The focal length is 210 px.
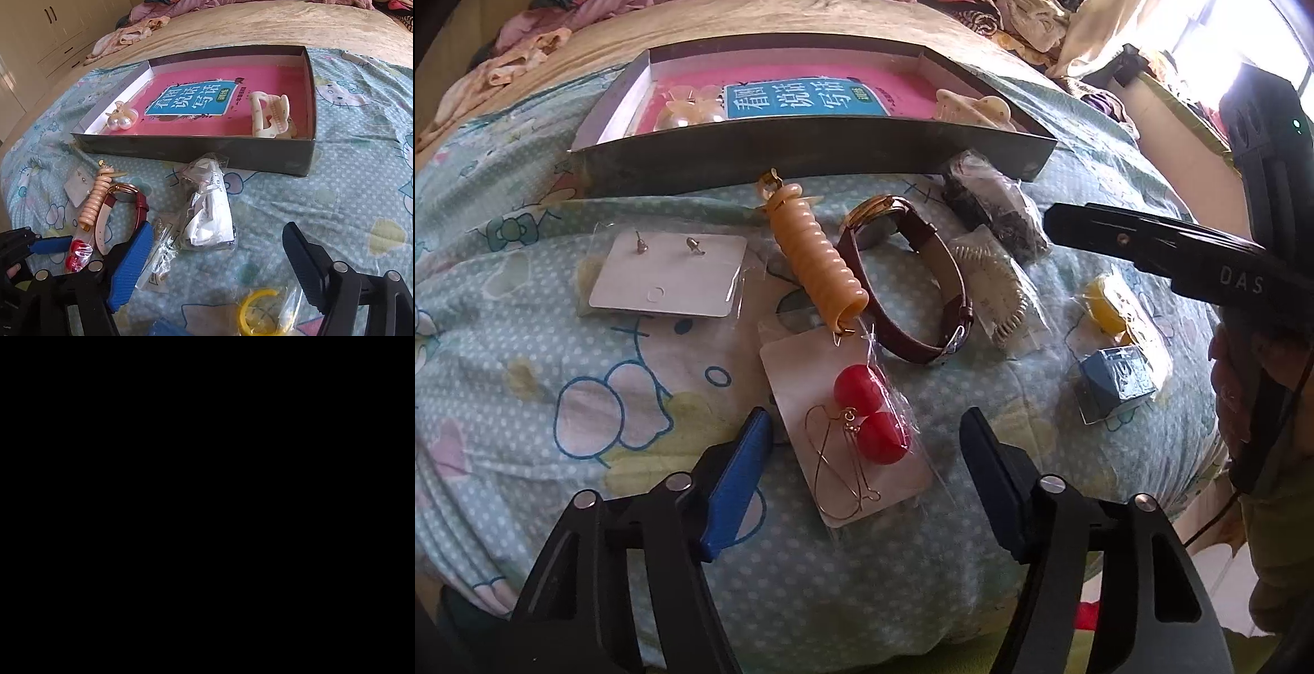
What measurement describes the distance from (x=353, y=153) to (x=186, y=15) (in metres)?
1.426

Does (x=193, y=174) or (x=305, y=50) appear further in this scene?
(x=305, y=50)

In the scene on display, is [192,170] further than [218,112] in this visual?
No

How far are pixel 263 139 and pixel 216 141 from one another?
3.7 cm

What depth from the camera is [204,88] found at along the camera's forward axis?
284 mm

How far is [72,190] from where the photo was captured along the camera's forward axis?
221 mm

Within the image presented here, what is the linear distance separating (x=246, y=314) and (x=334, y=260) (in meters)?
0.071

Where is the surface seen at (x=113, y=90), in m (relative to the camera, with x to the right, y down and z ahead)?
(-0.163, -0.134, 0.312)

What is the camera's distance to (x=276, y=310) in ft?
0.347

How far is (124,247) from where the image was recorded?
0.087 meters

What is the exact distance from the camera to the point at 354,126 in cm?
17.3

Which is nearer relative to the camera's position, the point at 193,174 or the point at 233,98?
the point at 193,174

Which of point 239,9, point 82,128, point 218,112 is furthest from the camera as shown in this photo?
point 239,9

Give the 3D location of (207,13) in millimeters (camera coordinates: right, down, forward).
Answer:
(-7, -892, 938)

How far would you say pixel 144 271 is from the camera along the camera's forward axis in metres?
0.132

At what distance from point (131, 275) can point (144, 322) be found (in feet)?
0.267

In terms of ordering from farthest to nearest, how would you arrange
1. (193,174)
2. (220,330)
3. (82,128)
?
(82,128), (193,174), (220,330)

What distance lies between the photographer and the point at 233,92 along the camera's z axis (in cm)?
25.7

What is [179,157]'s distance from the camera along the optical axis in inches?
7.68

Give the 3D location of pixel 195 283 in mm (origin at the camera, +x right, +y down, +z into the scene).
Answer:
(-9, 85, 135)

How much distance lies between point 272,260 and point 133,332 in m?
0.124

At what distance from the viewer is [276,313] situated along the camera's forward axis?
0.104 metres

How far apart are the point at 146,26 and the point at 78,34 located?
4.997ft
